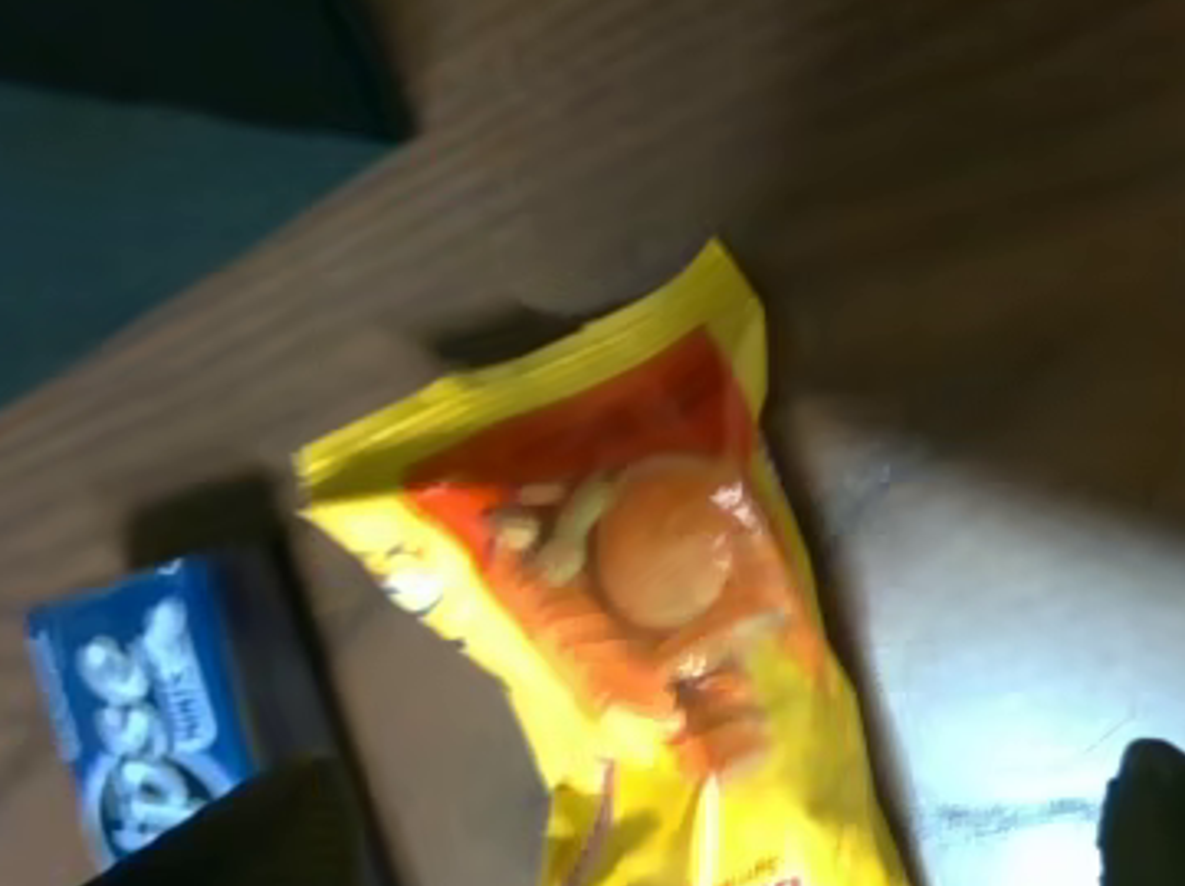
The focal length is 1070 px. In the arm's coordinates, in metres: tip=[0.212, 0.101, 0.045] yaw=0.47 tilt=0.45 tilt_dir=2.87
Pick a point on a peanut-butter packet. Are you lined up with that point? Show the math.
Peanut-butter packet: at (553, 497)
Spot straight below the gripper: (836, 670)
Offset right in the picture ≈ -0.033 m
Offset up in the picture ≈ 0.022 m
Picture right, in the arm's axes = (cos(yaw), sin(yaw)) = (cos(0.47), sin(0.47)) = (0.892, 0.453)
Picture up, in the arm's axes = (-sin(yaw), cos(yaw)) = (-0.453, 0.892)
Move = offset right × picture right + offset up × picture up = -0.033 × (0.892, 0.453) + 0.022 × (-0.453, 0.892) = (-0.039, 0.005) m
New position = tip + move = (0.212, 0.101) + (-0.039, 0.005) = (0.173, 0.106) m
Length of the move = √((-0.039)² + 0.005²) = 0.039 m
Lined up (within 0.02 m)? 0.039 ≥ 0.02, so no
